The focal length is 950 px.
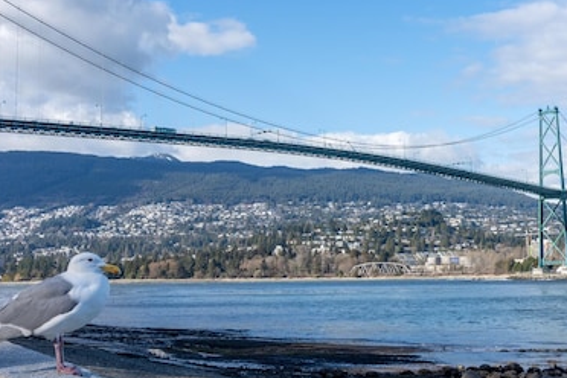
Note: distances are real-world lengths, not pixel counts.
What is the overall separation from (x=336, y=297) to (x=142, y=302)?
10967mm

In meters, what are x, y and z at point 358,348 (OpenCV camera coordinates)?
(1.62, 3.41, 20.52)

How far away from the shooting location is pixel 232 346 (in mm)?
21049

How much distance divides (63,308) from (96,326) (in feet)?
79.1

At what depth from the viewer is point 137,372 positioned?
36.3 ft

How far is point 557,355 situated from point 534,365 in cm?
221

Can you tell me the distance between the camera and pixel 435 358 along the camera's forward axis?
17.8 m

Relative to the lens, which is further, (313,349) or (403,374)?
(313,349)

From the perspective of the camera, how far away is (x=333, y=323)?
3019 centimetres

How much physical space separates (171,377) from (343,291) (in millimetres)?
56931

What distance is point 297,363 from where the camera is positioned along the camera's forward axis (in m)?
17.0

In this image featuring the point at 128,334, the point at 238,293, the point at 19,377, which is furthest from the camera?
the point at 238,293

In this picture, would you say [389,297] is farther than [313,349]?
Yes

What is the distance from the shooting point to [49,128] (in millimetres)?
42035

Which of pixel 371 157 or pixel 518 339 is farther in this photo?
pixel 371 157

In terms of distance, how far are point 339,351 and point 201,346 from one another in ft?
10.3

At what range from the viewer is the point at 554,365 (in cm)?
1618

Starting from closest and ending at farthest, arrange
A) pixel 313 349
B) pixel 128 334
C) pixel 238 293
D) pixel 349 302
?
pixel 313 349
pixel 128 334
pixel 349 302
pixel 238 293

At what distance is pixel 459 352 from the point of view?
62.9 ft

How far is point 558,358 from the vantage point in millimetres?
17535

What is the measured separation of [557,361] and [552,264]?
63227 mm

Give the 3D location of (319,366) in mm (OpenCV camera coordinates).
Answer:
(614, 3024, 16365)

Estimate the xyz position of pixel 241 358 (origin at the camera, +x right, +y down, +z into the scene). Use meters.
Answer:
(-0.79, 3.20, 18.11)
